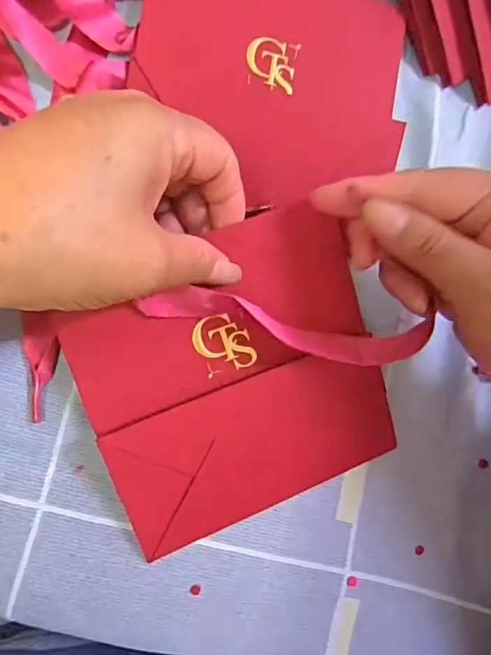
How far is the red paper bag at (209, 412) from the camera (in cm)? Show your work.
Endpoints: (96, 442), (364, 325)
Actual size ~ 14.1 cm
Apparent size = sqrt((364 - 96)**2 + (442 - 325)**2) = 292 px
Focal length ~ 470 px
Depth = focal length * actual size / apparent size = 470 * 14.1 / 292 = 22.7 cm
